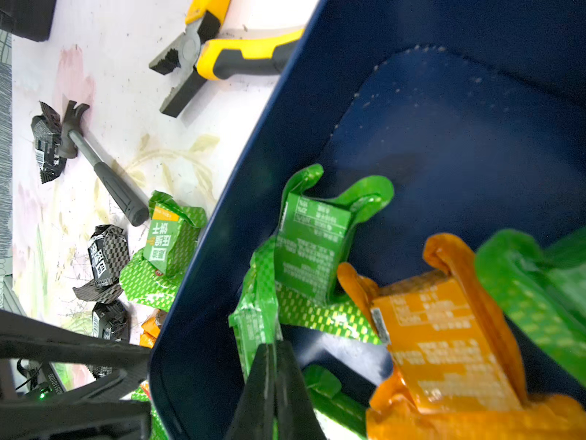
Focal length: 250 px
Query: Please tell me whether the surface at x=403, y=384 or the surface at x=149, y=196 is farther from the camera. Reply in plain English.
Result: Ranking the surface at x=403, y=384 and the surface at x=149, y=196 by depth, the farther comes out as the surface at x=149, y=196.
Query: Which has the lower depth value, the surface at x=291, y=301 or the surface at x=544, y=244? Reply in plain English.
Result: For the surface at x=291, y=301 versus the surface at x=544, y=244, closer to the camera is the surface at x=544, y=244.
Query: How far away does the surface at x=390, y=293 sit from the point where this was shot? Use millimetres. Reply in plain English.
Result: The estimated depth of the surface at x=390, y=293 from the camera is 100 mm.
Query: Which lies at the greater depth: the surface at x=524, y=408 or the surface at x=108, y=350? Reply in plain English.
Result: Measured from the camera, the farther of the surface at x=524, y=408 and the surface at x=108, y=350 is the surface at x=108, y=350.
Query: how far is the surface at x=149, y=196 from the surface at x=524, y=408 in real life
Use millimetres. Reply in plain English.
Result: A straight line from the surface at x=524, y=408 to the surface at x=149, y=196 would be 241 mm long.
